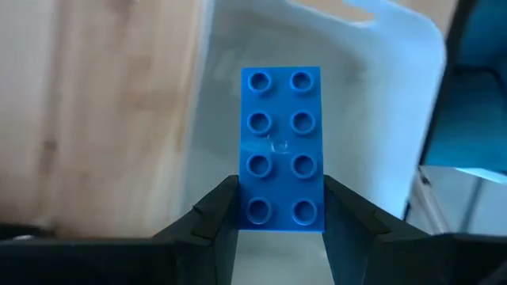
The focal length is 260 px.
How long does the blue brick near (282, 146) measure from end to end? Tell me briefly. Somewhere around 2.4 inches.
Could a parallel gripper set to 0.5 inches close around the blue brick near (282, 146)? Yes or no? No.
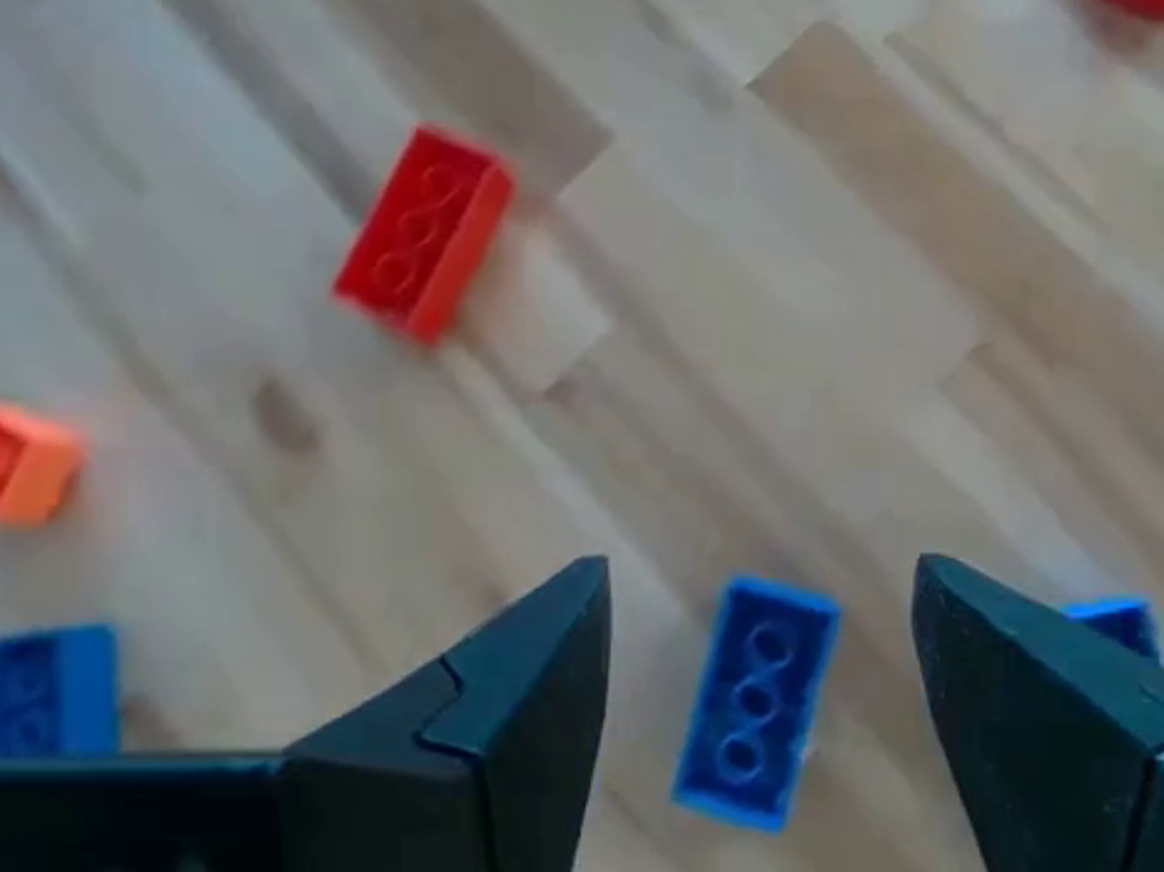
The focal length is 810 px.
How long does the blue block near (753, 698) measure from end to end? Tell me briefly. Somewhere around 2.7 inches.
Could a parallel gripper set to 0.6 inches close around the blue block near (753, 698)? Yes or no? No.
